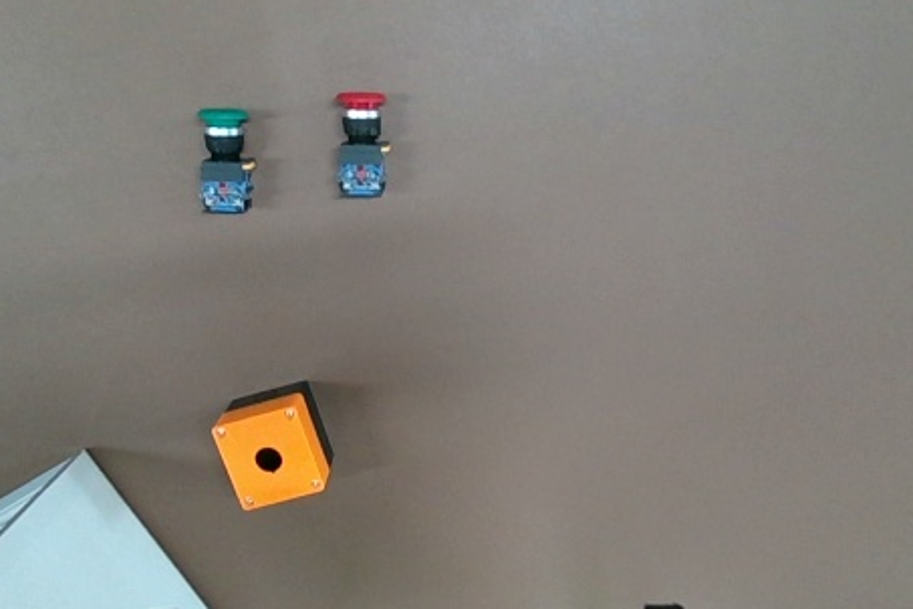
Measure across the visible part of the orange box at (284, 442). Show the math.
True size: about 8.4 cm
Edge pixels: (223, 464), (323, 430)
Size in pixels = sqrt((323 - 223)^2 + (464 - 430)^2) = 106 px
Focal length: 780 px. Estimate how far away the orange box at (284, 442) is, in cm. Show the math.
Distance from the camera = focal length * true size / size in pixels = 780 * 8.4 / 106 = 61.8 cm
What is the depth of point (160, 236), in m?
0.640
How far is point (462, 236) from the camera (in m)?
0.647
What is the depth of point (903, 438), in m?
0.711
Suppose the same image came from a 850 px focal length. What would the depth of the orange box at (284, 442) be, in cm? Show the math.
Distance from the camera = focal length * true size / size in pixels = 850 * 8.4 / 106 = 67.4 cm
